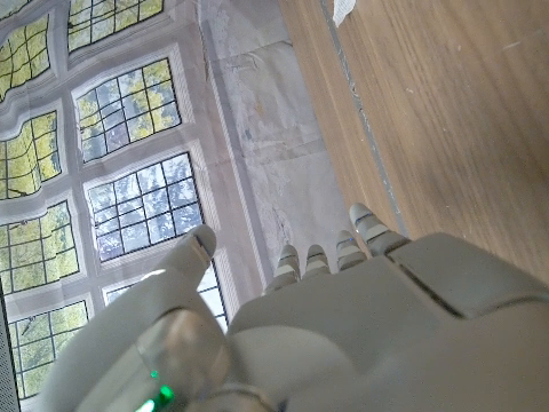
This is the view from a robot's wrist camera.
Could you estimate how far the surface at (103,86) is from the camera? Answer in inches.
25.2 inches
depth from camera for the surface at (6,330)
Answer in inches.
43.5 inches
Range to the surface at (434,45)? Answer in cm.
15.3 centimeters
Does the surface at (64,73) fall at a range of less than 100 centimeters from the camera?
yes
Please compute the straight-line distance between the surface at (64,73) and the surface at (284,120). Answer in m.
0.594 meters
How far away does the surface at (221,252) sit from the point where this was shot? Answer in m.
0.544 meters
